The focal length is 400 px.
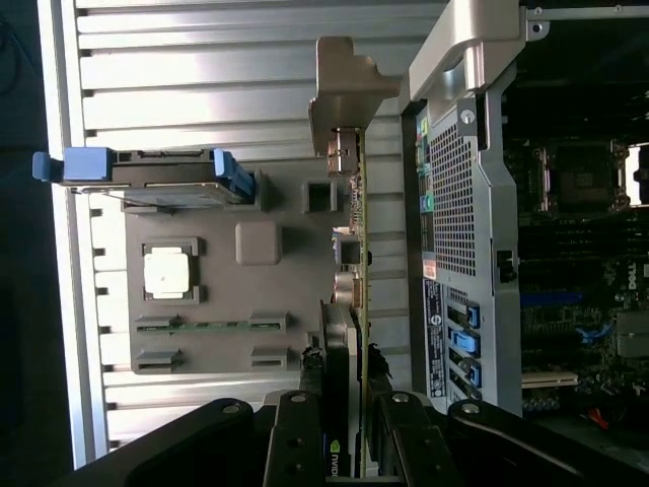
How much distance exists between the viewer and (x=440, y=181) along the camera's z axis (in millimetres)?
336

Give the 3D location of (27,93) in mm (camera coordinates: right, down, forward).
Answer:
(-930, -485, 1239)

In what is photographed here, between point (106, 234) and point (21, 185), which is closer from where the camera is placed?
point (106, 234)

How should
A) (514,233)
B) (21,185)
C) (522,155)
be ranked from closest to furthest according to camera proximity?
1. (514,233)
2. (522,155)
3. (21,185)

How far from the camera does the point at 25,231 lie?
1.261 m

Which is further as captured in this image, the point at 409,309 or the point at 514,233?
the point at 409,309

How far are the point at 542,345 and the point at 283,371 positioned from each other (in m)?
0.267

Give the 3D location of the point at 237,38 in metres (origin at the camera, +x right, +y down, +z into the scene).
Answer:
(-0.088, -0.215, 0.405)

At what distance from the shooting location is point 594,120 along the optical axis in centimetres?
39.6

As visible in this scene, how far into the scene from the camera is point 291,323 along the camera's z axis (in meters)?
0.409

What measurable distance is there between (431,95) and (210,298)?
28.3 cm

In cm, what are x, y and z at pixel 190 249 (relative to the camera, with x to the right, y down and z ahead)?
(-13.1, 0.1, 39.2)

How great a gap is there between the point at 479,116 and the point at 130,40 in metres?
0.355

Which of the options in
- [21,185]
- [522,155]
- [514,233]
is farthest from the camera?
[21,185]

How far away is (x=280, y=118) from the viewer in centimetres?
40.9

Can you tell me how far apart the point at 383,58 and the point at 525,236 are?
9.12 inches

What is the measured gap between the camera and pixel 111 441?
1.362 ft

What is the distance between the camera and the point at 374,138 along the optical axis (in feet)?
1.352

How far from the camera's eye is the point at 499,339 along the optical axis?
0.247 m

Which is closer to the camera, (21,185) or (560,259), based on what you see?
(560,259)

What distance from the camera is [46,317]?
127.1cm

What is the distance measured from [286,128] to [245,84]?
0.061m

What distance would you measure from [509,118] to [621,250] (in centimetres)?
17.6
